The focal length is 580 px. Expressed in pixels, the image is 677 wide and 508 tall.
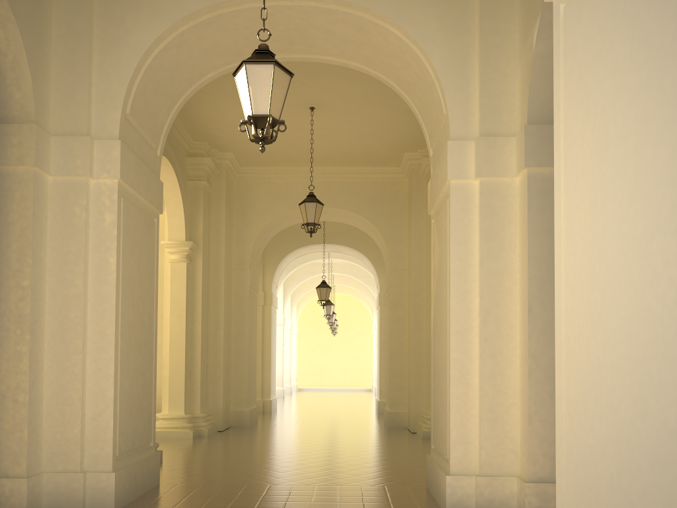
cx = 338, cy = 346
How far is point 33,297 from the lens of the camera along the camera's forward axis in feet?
19.4

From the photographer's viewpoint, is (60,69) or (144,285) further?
(144,285)

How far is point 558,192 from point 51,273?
525cm

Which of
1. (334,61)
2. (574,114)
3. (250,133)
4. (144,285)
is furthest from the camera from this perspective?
(250,133)

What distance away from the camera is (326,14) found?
6.65 meters

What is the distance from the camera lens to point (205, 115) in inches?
460

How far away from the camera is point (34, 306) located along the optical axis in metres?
5.93

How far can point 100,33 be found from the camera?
6.35 metres

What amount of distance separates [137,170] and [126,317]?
68.8 inches

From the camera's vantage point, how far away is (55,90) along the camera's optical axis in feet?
20.4

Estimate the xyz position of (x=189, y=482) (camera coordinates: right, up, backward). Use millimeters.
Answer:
(-1989, -1815, -7724)

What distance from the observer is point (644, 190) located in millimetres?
2166

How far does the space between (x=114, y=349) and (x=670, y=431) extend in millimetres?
5537

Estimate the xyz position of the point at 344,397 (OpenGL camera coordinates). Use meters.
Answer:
(0.32, -2.55, -29.06)

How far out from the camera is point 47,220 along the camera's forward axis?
6.17 meters

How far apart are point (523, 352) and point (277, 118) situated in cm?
329

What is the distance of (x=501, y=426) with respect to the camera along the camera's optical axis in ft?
19.8

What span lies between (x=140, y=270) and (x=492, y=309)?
4.14 m

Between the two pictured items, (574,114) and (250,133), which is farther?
(250,133)

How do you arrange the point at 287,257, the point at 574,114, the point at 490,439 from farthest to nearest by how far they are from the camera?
the point at 287,257 > the point at 490,439 > the point at 574,114

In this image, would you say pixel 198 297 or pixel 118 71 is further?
pixel 198 297

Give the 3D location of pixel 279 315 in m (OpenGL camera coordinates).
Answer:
(-2.90, 1.53, -28.33)

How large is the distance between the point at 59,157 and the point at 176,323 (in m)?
6.67
